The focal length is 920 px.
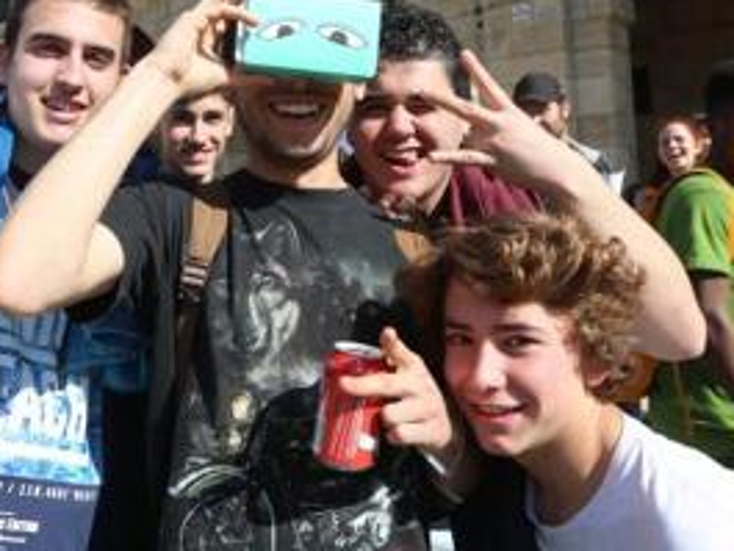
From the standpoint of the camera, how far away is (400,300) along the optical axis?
55.1 inches

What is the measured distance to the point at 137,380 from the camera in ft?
4.71

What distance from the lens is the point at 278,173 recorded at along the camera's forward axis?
4.72ft

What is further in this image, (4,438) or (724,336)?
(724,336)

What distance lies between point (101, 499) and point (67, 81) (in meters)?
0.67

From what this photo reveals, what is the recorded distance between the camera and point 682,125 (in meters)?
5.02

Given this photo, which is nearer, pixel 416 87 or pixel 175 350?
pixel 175 350

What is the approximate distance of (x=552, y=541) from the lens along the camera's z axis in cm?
139

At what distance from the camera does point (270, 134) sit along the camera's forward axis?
140cm

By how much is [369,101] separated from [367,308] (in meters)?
0.55

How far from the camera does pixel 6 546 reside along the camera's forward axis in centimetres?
131

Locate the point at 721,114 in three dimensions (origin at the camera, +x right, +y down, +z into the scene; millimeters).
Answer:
(1009, -462, 2733)

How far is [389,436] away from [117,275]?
44 cm

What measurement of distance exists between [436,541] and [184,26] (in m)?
1.25

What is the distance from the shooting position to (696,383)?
258 centimetres

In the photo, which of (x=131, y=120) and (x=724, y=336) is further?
(x=724, y=336)

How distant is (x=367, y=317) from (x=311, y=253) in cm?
13

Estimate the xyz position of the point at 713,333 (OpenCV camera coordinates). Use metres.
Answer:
(0.87, 0.15, 2.42)

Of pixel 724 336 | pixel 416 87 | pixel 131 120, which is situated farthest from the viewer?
pixel 724 336

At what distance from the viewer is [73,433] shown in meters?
1.39

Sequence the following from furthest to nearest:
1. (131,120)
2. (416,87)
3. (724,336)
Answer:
(724,336) > (416,87) > (131,120)

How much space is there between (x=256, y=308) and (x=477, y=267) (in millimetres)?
323

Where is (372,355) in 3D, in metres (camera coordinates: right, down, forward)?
(0.00, 0.10, 1.20)
